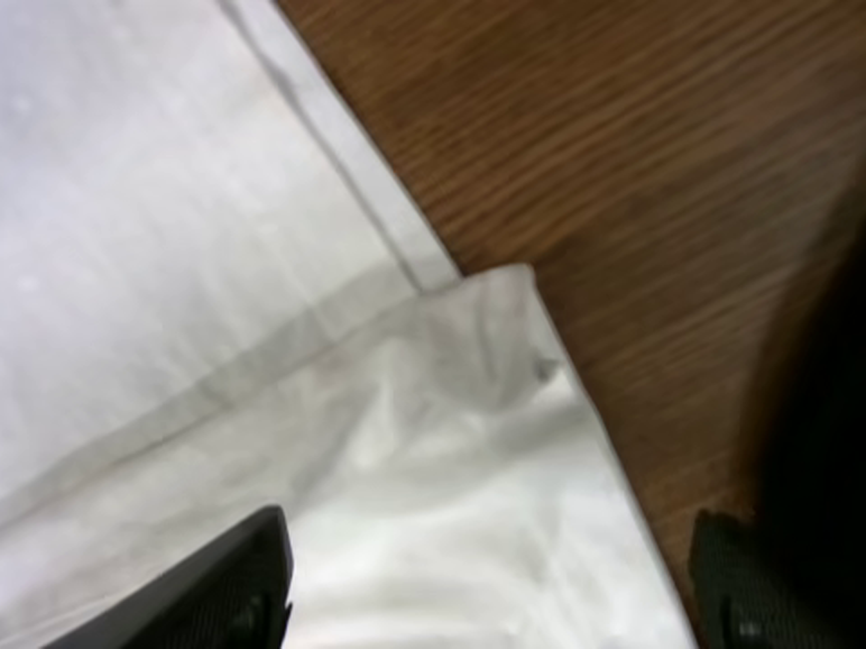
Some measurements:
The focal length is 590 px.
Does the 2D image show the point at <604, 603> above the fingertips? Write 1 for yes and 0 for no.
0

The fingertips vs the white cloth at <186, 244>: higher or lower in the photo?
lower

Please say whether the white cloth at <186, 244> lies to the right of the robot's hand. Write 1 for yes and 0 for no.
0

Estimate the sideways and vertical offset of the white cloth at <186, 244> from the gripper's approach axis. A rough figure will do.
left: 8 cm and up: 3 cm

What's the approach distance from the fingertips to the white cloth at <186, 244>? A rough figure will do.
7 cm

